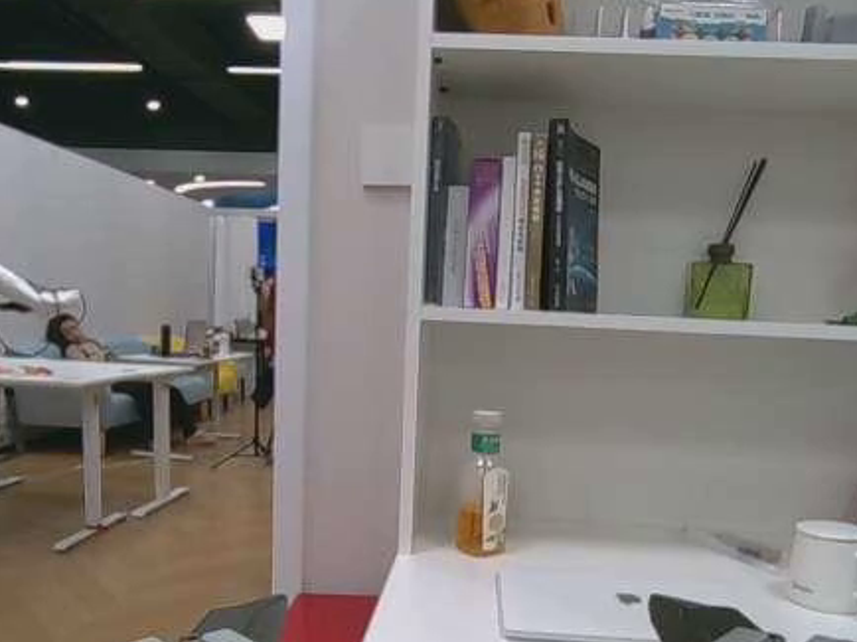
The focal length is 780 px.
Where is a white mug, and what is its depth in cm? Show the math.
Location: (836, 573)
Edges: (836, 613), (849, 523)
Size in the image = sqrt((849 - 836)^2 + (613 - 523)^2) = 91 px
Physical size: about 10.6 cm
Depth = focal length * physical size / size in the image = 780 * 10.6 / 91 = 90.9 cm
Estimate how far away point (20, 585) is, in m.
2.831
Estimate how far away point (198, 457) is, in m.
5.244
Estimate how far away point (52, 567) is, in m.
3.029
